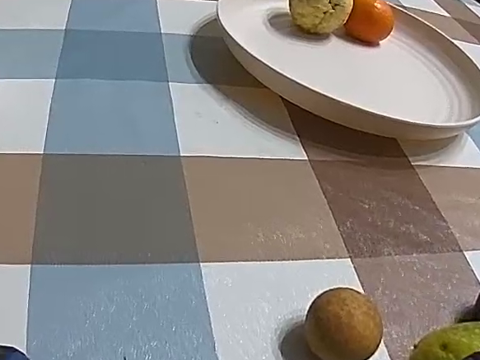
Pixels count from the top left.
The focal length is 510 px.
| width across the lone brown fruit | 1.3 in |
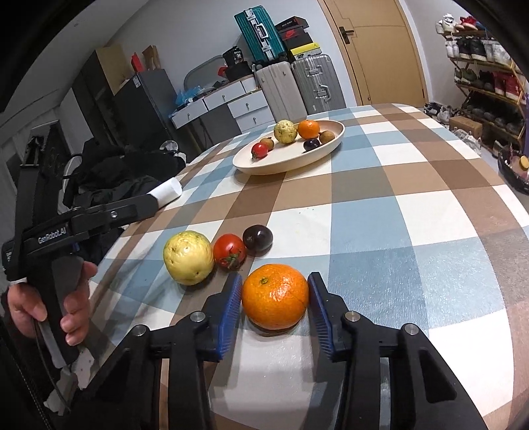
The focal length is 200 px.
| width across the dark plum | 1.1 in |
